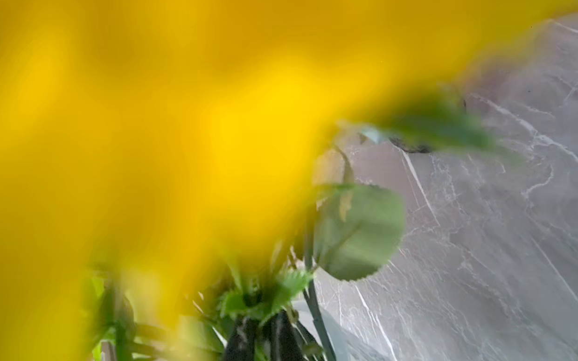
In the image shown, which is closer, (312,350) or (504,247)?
(312,350)

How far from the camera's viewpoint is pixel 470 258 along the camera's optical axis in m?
0.336

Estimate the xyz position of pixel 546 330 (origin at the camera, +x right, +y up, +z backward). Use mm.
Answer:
(197, -106, -274)

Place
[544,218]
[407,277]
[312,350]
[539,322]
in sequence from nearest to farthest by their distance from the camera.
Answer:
1. [312,350]
2. [539,322]
3. [544,218]
4. [407,277]

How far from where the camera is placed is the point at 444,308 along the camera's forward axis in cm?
32.4

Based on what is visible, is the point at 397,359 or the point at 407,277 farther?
the point at 407,277

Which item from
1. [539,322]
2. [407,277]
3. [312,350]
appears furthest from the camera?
[407,277]

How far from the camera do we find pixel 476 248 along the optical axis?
0.338 meters

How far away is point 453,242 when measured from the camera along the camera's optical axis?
35.5cm

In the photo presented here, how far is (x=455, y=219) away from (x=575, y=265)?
0.100 m

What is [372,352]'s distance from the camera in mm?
342

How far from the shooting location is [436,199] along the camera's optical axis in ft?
1.292

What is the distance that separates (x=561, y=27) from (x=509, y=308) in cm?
35.7

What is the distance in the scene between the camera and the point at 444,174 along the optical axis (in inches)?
16.08

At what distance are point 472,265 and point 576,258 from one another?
7.5 centimetres

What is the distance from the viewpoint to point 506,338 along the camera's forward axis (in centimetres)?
28.5

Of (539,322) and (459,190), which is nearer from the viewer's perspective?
(539,322)

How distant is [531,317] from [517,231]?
2.95 inches

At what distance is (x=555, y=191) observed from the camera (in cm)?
32.3

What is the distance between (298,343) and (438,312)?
0.290m

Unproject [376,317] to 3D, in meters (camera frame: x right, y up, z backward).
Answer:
(0.091, -0.134, -0.360)

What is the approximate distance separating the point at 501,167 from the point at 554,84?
120 mm

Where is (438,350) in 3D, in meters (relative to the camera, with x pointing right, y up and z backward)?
(0.131, -0.139, -0.308)
